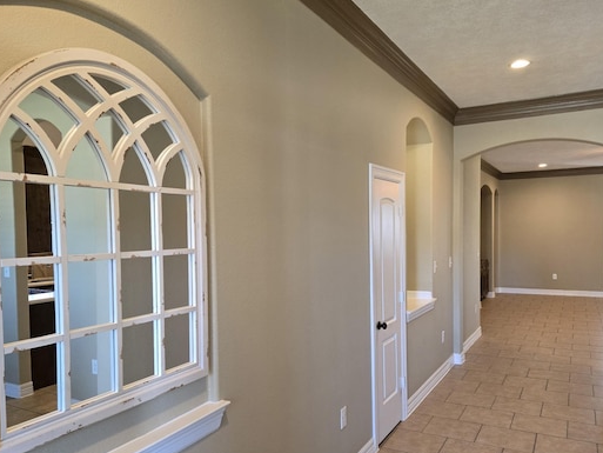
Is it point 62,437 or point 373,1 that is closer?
point 62,437

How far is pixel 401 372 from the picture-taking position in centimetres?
371

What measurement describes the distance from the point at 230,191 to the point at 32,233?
720 millimetres

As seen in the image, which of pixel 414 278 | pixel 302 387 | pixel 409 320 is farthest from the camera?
pixel 414 278

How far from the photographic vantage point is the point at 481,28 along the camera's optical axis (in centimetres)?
305

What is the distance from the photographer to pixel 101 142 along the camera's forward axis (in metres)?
1.39

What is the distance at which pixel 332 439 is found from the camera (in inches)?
103

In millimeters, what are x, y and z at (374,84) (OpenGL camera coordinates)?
(492, 957, -3251)

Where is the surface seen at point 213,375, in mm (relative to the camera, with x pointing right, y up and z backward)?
(-331, -561, -1771)

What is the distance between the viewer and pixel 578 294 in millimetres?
10187

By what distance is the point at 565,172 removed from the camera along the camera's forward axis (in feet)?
33.5

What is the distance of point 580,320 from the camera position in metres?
7.65

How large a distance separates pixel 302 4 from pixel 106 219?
4.98ft

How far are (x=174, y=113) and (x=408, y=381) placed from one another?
3.15 m

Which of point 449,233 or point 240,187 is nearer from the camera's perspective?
point 240,187

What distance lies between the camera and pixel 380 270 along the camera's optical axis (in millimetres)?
3300

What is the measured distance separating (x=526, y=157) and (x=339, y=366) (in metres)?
7.05

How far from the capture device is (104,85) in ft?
4.74

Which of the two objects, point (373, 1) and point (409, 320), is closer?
point (373, 1)

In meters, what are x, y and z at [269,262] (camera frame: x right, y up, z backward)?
(-0.14, -0.16, -2.11)

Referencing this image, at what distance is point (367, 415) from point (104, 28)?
268cm

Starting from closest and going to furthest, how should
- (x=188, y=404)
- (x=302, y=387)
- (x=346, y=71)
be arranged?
1. (x=188, y=404)
2. (x=302, y=387)
3. (x=346, y=71)

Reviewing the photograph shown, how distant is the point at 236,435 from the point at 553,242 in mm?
10338
